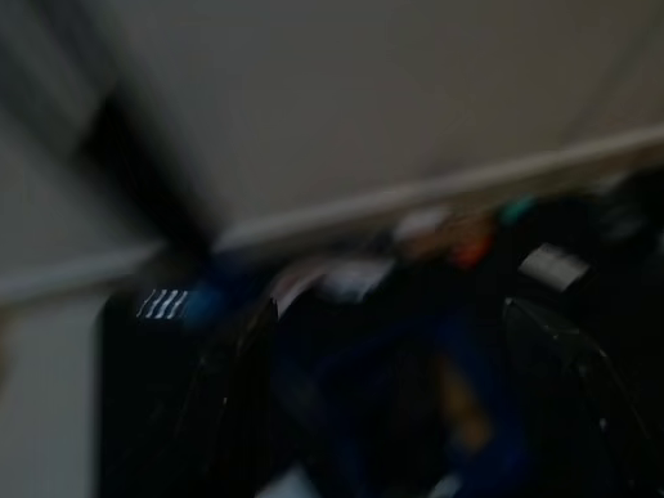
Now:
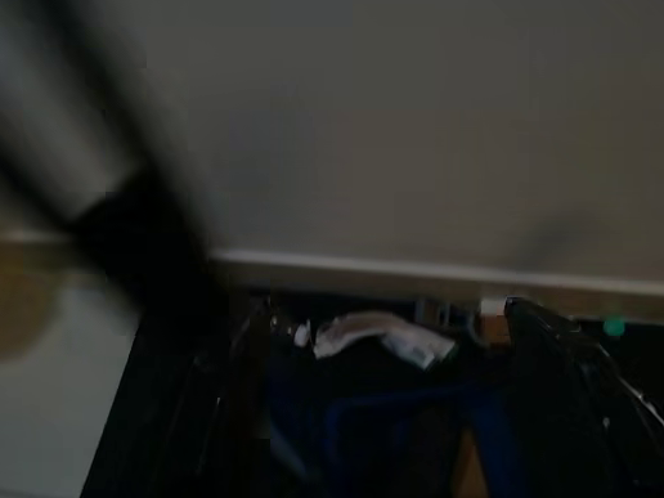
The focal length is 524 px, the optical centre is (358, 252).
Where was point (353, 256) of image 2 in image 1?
[275, 216]
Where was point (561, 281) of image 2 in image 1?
[460, 181]
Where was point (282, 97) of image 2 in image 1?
[163, 77]
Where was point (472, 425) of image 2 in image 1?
[424, 327]
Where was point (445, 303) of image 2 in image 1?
[371, 231]
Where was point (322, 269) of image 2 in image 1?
[251, 237]
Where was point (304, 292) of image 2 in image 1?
[242, 266]
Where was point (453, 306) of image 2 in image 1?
[378, 233]
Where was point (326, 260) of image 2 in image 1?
[252, 227]
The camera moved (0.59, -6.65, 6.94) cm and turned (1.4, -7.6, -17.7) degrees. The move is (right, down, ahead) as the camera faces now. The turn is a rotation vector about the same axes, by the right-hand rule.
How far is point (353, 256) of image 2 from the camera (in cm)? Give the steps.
Same point in image 1: (275, 216)
Lens distortion: small
Without the rotation = (275, 216) rotated by (-1.4, 7.6, 17.7) degrees = (357, 216)
Shift in y = 216 − 256 = -40 px
Pixels from centre = 216 − 252 = -36 px
Depth = (focal length × move down − pixels from centre × move ahead) ÷ shift = (524 × (-6.65) − (-36) × 6.94) ÷ (-40) = (-3484.6 − (-249.84)) ÷ (-40) = -3234.76 ÷ (-40) = 80.9 cm
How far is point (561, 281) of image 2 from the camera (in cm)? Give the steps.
Same point in image 1: (460, 181)
Lens distortion: small
Without the rotation = (460, 181) rotated by (-1.4, 7.6, 17.7) degrees = (549, 238)
Shift in y = 238 − 281 = -43 px
Pixels from centre = 238 − 252 = -14 px
Depth = (focal length × move down − pixels from centre × move ahead) ÷ shift = (524 × (-6.65) − (-14) × 6.94) ÷ (-43) = (-3484.6 − (-97.16)) ÷ (-43) = -3387.44 ÷ (-43) = 78.8 cm
